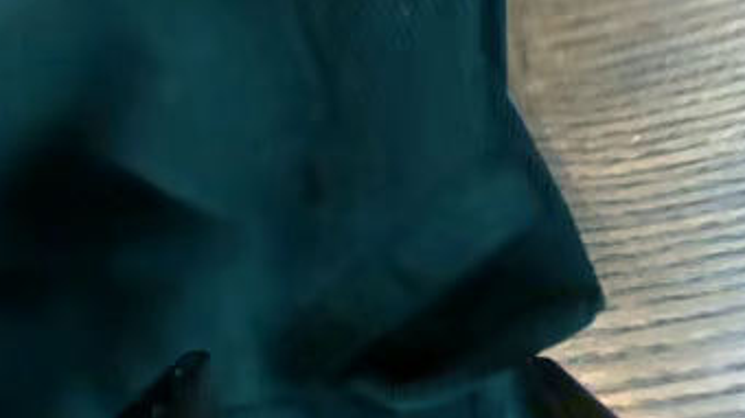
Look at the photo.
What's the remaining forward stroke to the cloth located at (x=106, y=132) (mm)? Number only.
41
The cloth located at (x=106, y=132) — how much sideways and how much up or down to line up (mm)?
48 left and 18 up
